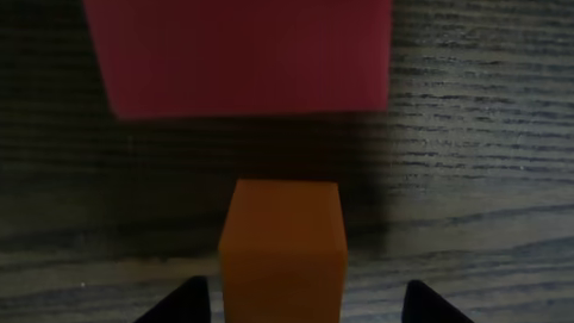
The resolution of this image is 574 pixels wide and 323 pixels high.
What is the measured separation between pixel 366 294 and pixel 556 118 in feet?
0.228

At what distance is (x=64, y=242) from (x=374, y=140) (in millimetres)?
89

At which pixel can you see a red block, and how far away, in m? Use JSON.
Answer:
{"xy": [238, 29], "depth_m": 0.052}

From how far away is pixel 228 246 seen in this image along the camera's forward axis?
0.251 ft

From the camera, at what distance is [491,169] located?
0.312 feet

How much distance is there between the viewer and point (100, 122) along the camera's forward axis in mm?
93

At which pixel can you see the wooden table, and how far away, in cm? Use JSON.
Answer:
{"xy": [548, 124], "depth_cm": 8.9}

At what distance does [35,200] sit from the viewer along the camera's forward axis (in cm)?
10.3

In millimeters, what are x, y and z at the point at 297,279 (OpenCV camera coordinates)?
(2, 24, 77)

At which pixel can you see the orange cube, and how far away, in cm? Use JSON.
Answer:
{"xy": [282, 258], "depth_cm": 7.6}

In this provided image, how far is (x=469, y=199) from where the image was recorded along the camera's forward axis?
0.325 ft

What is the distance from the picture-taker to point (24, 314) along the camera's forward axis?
0.401 ft

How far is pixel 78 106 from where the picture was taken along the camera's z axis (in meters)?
0.091

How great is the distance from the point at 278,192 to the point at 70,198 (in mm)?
55

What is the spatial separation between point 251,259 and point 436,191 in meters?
0.052

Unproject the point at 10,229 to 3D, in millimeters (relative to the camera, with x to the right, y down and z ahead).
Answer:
(-76, 19, 108)

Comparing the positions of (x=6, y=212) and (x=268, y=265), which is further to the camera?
(x=6, y=212)

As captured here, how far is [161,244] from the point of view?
0.109 meters

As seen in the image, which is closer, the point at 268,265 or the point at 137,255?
the point at 268,265

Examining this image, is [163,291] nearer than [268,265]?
No
